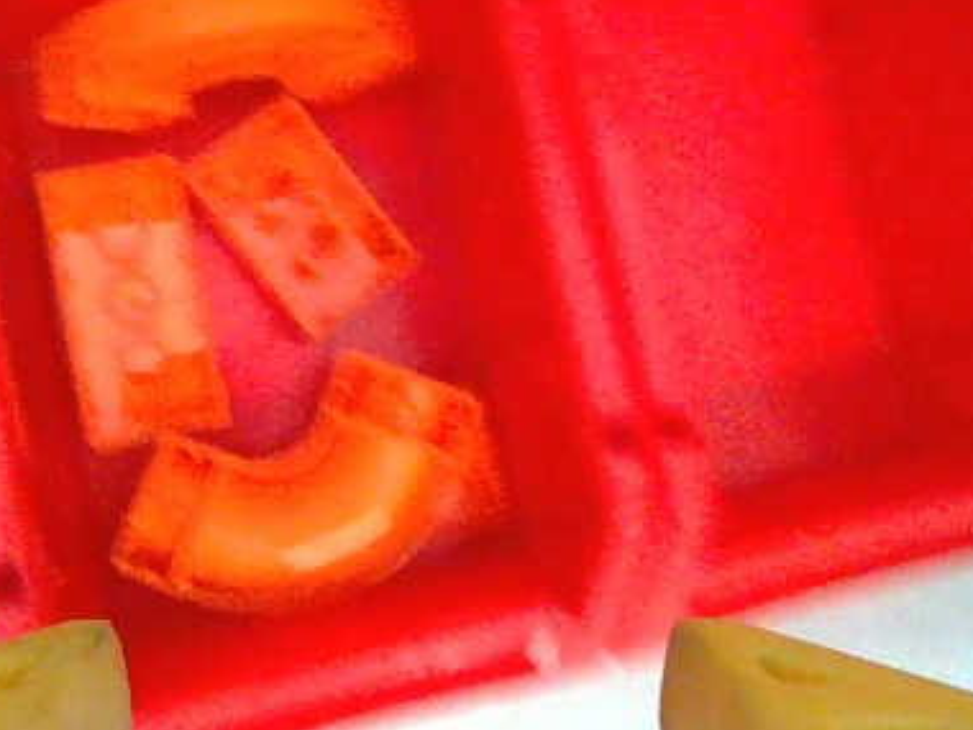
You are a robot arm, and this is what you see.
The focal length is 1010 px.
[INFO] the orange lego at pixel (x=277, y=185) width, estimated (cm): 3.2
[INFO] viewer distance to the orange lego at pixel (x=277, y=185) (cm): 23.7
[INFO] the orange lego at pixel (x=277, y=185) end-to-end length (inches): 2.0
